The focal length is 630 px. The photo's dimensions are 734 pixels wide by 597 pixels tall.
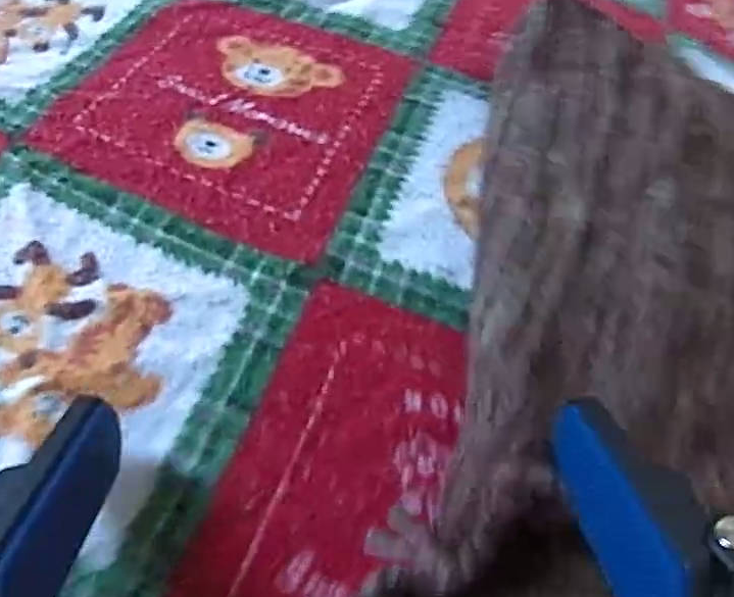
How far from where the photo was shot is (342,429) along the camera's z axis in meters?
0.133

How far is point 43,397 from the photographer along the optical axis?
0.120 meters

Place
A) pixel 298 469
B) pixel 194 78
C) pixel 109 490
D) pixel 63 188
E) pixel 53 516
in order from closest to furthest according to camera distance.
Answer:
1. pixel 53 516
2. pixel 109 490
3. pixel 298 469
4. pixel 63 188
5. pixel 194 78

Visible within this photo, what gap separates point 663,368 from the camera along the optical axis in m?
0.140

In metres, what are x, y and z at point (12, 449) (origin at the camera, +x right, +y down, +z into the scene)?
(-0.072, 0.033, 0.112)

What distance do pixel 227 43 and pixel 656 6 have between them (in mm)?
209

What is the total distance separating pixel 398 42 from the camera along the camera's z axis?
20.8 centimetres

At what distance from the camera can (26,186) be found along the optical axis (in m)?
0.147

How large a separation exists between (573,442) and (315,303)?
0.068 m

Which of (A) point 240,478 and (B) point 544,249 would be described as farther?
(B) point 544,249

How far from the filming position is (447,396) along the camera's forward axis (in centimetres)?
14.2

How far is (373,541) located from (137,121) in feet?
0.426

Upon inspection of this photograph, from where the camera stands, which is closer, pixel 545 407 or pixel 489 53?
pixel 545 407

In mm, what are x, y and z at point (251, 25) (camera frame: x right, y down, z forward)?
(-40, -95, 201)

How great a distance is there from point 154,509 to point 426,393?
64mm

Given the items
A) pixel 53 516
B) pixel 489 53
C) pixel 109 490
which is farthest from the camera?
pixel 489 53

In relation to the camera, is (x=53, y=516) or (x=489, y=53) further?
(x=489, y=53)

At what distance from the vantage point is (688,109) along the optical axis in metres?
0.179

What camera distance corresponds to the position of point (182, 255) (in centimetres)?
14.7

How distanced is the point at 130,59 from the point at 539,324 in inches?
5.86

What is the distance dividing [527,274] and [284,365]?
6.2 cm

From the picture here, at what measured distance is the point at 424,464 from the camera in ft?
0.432

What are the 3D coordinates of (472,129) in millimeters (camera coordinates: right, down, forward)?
(34, -53, 190)
